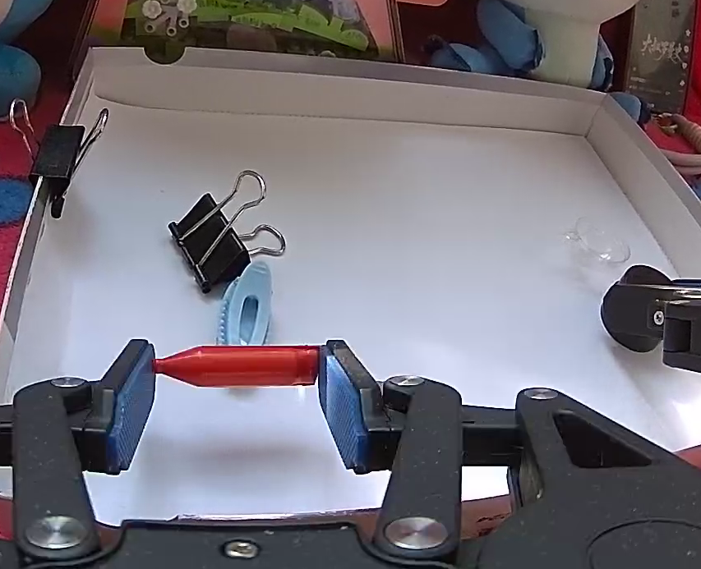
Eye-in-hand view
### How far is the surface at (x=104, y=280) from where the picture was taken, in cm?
20.3

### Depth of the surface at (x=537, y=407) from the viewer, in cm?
9.9

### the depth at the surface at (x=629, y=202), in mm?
321

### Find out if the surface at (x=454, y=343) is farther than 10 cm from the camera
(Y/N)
Y

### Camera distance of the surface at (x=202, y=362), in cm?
15.1

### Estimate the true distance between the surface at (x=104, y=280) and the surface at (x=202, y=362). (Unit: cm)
7.4

